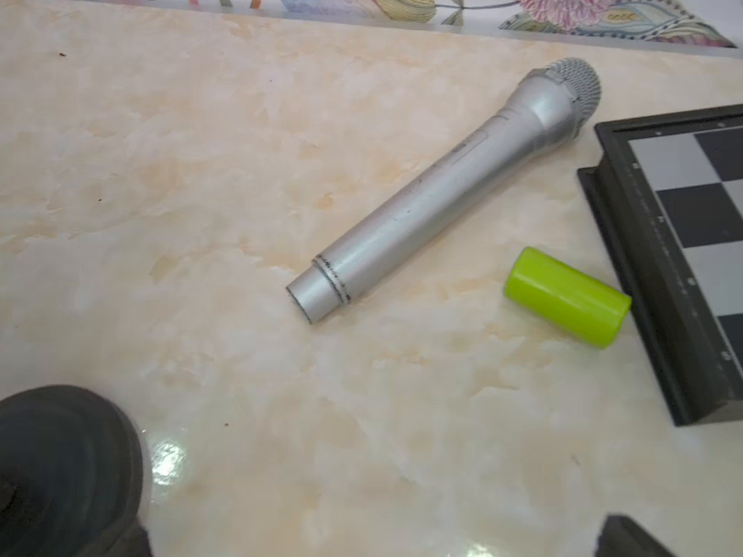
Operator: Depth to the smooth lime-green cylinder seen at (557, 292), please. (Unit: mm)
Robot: About 251 millimeters.
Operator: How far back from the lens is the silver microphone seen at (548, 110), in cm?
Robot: 29.5 centimeters or so.
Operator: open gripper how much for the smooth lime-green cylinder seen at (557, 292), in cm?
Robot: It measures about 2.9 centimeters.
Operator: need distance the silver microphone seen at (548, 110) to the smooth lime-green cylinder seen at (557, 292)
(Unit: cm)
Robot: Close to 11.6 centimeters.
